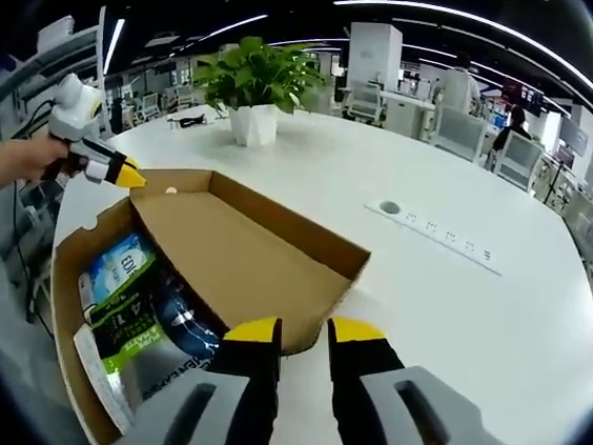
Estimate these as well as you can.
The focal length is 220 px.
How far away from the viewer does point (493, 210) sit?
39.8 centimetres.

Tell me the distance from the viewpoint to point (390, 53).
366.1 centimetres.

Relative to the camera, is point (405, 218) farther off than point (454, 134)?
No.

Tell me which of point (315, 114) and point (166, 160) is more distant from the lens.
Point (315, 114).

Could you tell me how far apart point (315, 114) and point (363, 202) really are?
80.3 centimetres.

